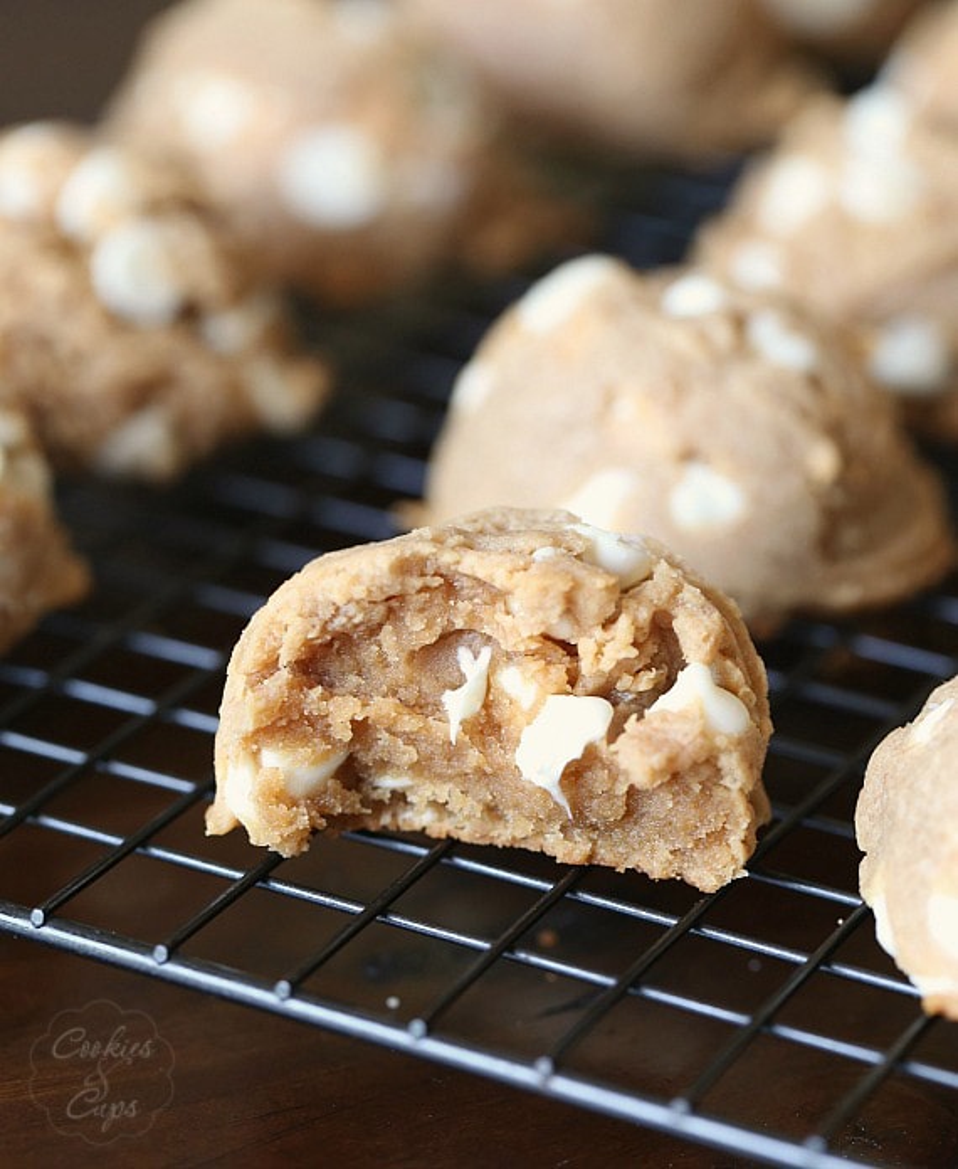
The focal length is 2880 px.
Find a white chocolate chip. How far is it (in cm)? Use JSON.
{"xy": [560, 740], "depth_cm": 27.4}
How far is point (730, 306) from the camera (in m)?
0.331
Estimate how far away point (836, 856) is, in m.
0.292
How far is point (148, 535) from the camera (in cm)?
36.2
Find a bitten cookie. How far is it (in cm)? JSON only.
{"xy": [500, 702], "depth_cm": 27.8}
